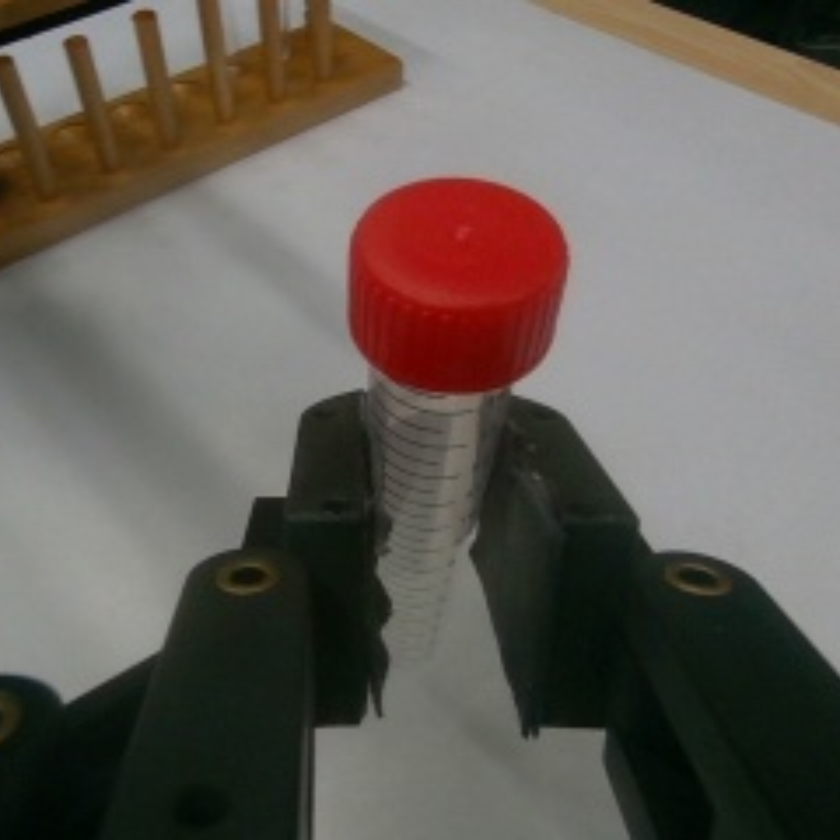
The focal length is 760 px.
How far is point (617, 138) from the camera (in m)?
0.37
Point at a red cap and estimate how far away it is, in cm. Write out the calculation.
Location: (460, 260)
Opposite edges: (351, 285), (561, 285)
Apparent size = 561 - 351 = 210 px
True size ≈ 1.8 cm
Distance = focal length * true size / apparent size = 760 * 1.8 / 210 = 6.5 cm
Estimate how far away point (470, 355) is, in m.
0.07
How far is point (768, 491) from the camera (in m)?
0.24
